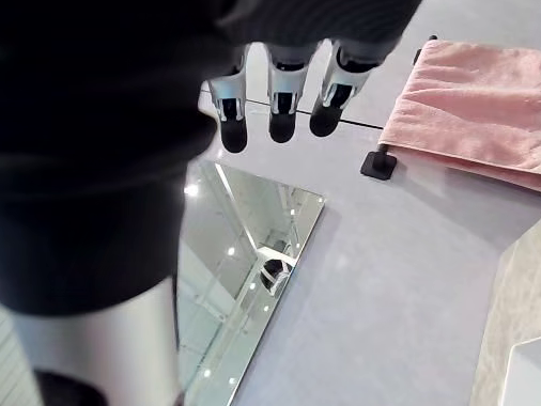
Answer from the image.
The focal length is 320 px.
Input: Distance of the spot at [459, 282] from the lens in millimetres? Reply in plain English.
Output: It's roughly 534 millimetres from the lens.
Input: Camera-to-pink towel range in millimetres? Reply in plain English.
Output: Around 637 millimetres.
